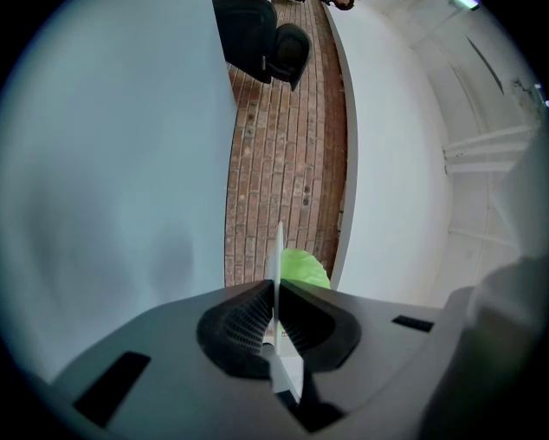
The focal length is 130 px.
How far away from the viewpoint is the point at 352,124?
57.0cm

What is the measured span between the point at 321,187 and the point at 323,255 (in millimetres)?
415

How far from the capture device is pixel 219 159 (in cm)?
48.6

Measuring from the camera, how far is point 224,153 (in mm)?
534

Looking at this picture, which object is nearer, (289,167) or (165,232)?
(165,232)

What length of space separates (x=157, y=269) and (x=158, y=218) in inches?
3.93

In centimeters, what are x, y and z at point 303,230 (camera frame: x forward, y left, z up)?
(72.7, -16.5, -6.2)

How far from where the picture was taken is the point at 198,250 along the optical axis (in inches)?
15.37

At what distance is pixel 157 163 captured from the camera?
0.579 feet

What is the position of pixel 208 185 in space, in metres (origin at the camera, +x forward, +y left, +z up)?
(0.423, 0.234, 0.121)

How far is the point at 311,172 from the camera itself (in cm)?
68.4

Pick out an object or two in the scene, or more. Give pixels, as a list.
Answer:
- cabbage [303, 268]

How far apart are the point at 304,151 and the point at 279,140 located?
0.491 ft

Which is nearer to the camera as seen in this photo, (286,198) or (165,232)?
(165,232)

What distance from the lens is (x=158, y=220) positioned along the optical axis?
20.1 cm

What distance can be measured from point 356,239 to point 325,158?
0.483m

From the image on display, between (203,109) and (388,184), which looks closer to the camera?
(203,109)

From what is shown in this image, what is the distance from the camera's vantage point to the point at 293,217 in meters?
0.709
